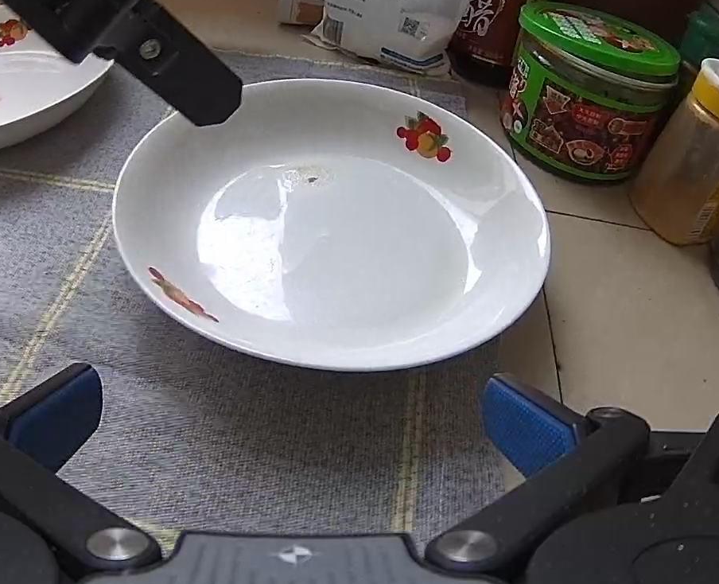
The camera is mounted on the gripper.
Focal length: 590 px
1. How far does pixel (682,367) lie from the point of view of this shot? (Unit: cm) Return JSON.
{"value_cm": 25.2}
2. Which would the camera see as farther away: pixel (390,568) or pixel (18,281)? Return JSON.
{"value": "pixel (18,281)"}
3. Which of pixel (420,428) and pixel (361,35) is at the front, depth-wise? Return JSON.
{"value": "pixel (420,428)"}
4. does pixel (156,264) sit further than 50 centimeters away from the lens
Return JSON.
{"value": false}
